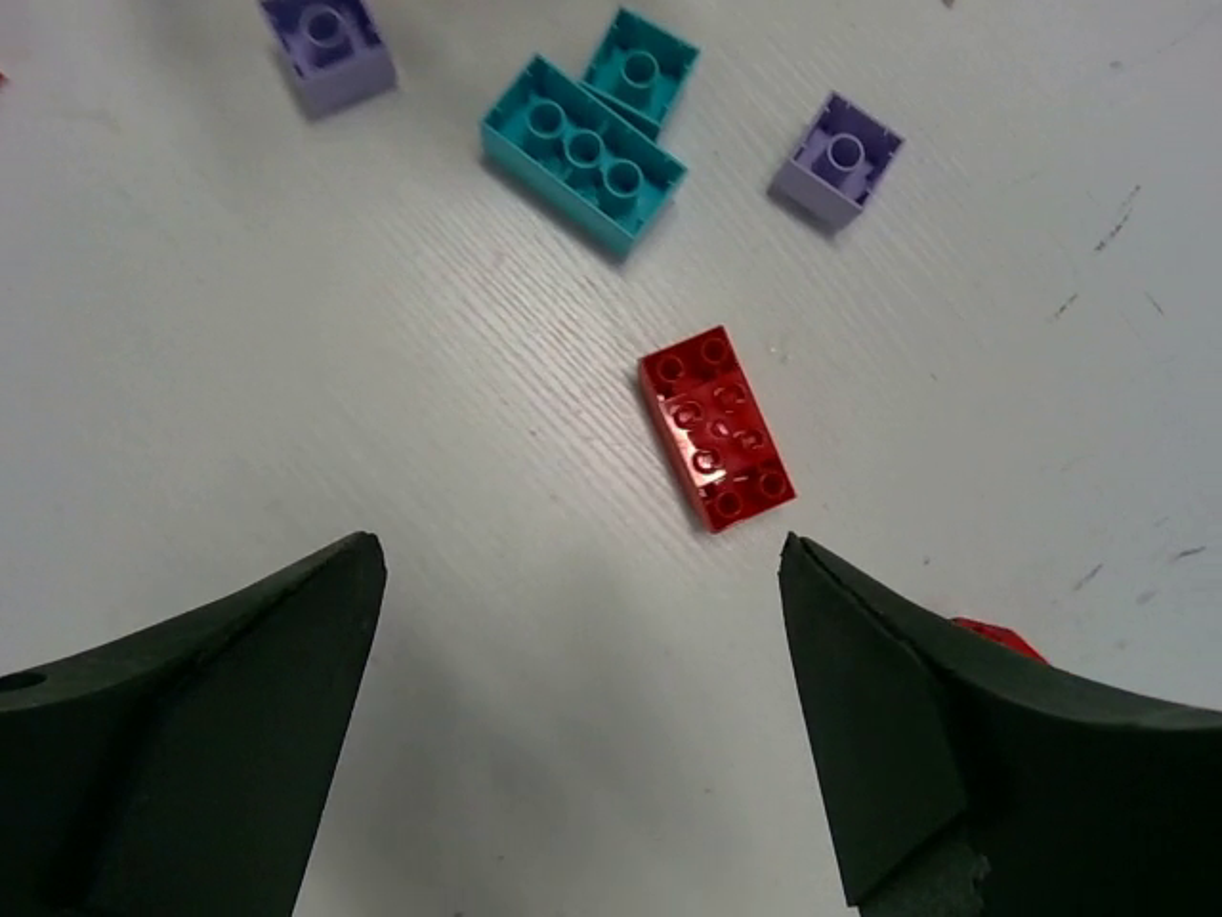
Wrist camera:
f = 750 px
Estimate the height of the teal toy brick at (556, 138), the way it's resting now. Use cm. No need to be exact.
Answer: I'd say 2 centimeters.
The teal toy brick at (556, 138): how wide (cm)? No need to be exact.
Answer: About 4 centimeters across.
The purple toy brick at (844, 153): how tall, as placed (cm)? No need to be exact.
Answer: It stands 2 centimeters high.
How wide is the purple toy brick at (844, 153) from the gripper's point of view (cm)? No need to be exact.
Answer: About 3 centimeters.
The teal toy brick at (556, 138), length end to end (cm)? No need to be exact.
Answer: Best guess, 6 centimeters.
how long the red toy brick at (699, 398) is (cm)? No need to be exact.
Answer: Roughly 6 centimeters at its longest.
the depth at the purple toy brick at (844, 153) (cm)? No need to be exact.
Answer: The camera is 26 centimeters from the purple toy brick at (844, 153).
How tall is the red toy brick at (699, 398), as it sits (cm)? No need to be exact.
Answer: I'd say 2 centimeters.
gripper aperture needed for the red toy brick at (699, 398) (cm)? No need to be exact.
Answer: Somewhere near 3 centimeters.
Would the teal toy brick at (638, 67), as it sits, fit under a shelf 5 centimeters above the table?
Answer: Yes.
